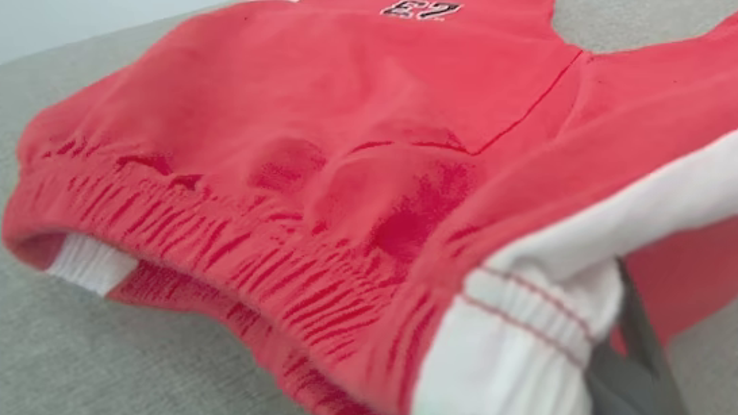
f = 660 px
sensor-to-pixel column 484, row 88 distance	11.4 inches
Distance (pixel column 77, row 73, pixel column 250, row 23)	3.5 inches
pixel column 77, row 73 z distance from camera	14.0 inches
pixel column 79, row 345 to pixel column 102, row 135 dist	2.3 inches
